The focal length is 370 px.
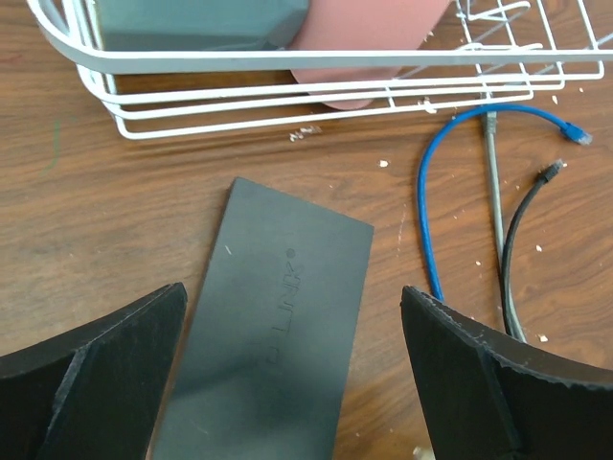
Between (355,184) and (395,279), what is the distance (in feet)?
0.256

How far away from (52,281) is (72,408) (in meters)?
0.151

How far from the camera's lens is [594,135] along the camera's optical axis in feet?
1.396

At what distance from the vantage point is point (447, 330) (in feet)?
0.323

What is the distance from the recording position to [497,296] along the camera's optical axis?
32.2 centimetres

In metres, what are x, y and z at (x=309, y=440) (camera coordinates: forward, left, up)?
(0.213, 0.002, -0.119)

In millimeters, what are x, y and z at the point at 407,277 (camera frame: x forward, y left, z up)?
(289, -73, -34)

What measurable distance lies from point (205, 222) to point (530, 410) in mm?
207

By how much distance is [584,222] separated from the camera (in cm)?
38.9

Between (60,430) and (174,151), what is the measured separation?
190mm

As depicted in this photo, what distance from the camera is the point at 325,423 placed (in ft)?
0.717

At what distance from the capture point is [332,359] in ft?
0.745

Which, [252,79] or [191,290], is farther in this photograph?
[252,79]

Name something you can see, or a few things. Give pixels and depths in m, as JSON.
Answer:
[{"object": "flat dark grey box", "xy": [279, 327], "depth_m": 0.218}, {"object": "pink cup", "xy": [364, 39], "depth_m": 0.206}]

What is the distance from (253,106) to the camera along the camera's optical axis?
0.799 ft

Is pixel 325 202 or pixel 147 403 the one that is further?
pixel 325 202

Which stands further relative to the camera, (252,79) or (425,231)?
(425,231)

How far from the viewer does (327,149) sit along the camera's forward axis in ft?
0.923
